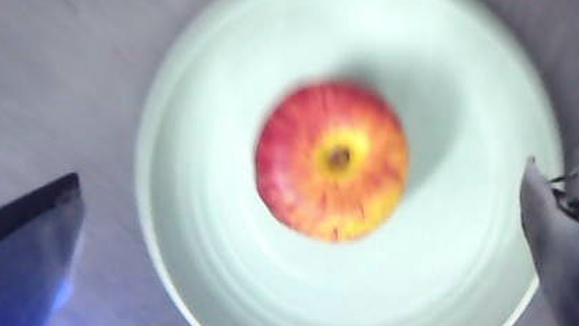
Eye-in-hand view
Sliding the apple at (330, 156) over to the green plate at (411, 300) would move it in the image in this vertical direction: down.
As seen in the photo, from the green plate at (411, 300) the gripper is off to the left.
